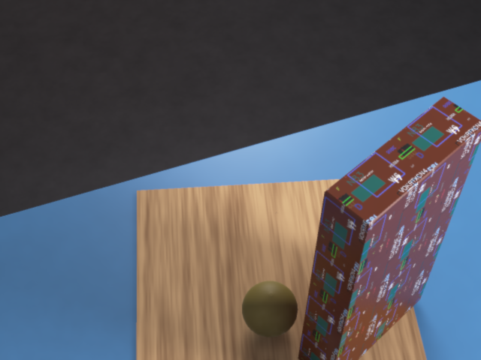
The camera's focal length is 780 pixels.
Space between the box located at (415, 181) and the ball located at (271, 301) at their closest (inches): 0.6
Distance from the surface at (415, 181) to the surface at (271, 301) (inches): 7.2
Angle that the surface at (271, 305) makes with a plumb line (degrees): 67
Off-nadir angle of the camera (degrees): 39
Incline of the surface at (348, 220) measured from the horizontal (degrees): 90
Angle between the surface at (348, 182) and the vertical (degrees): 90
